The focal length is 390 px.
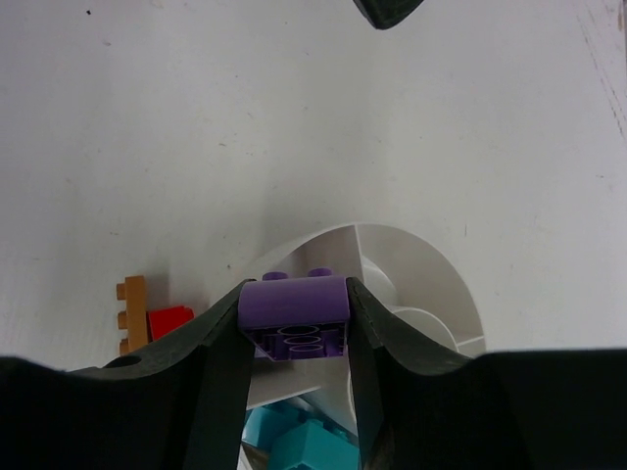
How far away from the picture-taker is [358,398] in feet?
0.405

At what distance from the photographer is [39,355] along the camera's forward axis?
8.32 inches

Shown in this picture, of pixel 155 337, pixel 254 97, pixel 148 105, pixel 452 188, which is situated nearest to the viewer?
pixel 155 337

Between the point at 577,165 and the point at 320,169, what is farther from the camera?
the point at 577,165

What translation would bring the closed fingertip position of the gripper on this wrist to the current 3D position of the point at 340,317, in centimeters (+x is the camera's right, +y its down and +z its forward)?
(1.3, 0.5, -3.2)

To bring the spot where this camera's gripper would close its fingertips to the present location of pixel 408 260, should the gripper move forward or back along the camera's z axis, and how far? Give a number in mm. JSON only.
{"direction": "forward", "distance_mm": 89}

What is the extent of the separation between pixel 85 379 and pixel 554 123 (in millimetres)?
504

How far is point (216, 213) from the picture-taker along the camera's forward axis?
261mm

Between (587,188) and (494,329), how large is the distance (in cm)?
22.0

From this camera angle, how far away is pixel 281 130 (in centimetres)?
28.9

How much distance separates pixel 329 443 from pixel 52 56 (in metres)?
0.271

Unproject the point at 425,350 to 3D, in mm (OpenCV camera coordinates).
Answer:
(23, 23, 80)

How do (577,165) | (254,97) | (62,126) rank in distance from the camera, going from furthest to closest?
(577,165), (254,97), (62,126)

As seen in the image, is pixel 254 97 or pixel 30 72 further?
pixel 254 97

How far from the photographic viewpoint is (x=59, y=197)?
225 mm

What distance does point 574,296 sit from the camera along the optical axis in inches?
15.88

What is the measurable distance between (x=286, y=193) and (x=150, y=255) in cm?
10.2

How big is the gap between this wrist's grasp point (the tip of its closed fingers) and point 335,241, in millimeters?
53

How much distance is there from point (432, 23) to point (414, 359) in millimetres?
385

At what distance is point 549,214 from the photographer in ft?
1.322

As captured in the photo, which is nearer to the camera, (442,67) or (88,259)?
(88,259)

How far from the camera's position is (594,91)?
1.535ft

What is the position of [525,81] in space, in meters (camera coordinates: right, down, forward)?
(0.228, -0.169, 0.415)

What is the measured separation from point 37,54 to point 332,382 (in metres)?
0.253

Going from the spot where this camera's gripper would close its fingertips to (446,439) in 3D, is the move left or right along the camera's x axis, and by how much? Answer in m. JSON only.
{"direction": "right", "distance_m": 0.022}

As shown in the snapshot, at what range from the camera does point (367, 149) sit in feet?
1.044

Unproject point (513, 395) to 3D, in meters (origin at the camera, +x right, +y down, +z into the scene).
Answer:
(0.017, 0.014, 0.033)
